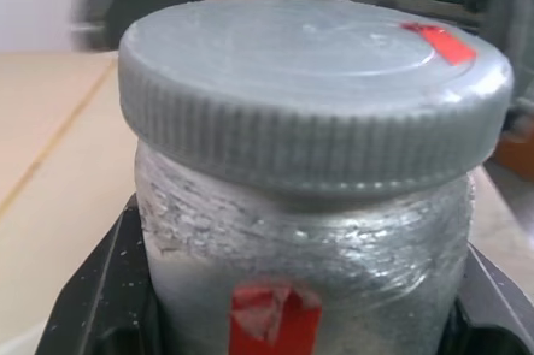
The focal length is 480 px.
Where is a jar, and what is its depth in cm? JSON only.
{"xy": [312, 131], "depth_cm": 4.9}
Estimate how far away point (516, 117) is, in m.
0.066
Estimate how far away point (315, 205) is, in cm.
5.2
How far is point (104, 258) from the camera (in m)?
0.070
